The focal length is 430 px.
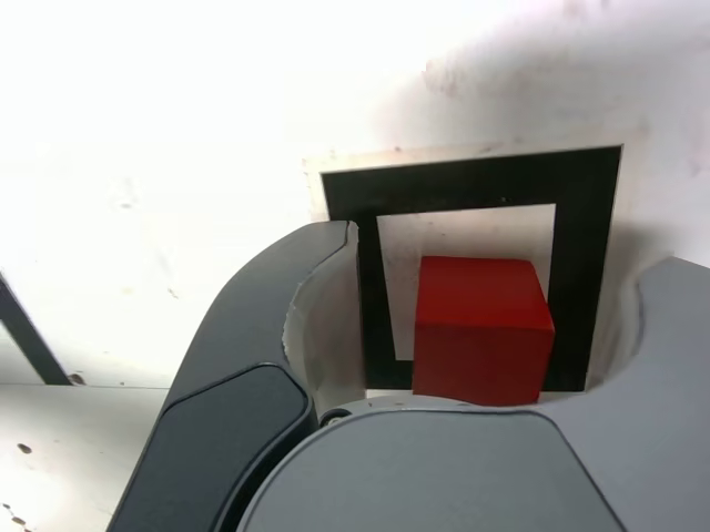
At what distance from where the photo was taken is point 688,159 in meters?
0.131

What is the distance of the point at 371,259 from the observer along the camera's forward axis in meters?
0.169

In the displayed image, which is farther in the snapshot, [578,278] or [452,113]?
[578,278]

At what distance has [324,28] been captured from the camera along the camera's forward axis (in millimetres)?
130

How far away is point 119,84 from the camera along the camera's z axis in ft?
0.494

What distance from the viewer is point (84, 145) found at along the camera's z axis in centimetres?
16.5

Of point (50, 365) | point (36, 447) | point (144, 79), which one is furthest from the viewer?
point (36, 447)

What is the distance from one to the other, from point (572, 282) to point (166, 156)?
15.8 cm

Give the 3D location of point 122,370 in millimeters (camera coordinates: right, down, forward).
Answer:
(-123, 56, 231)

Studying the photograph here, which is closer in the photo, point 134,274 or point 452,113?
point 452,113

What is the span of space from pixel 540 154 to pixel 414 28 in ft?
0.182

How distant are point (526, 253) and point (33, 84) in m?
0.189

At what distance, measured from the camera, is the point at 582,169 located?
13.8 centimetres

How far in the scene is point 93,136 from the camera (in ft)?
0.534

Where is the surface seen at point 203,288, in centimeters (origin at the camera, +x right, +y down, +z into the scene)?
(-6.6, 1.0, 19.2)

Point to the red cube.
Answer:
(483, 326)

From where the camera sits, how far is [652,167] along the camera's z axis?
134 millimetres

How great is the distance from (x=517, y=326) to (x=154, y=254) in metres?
0.148
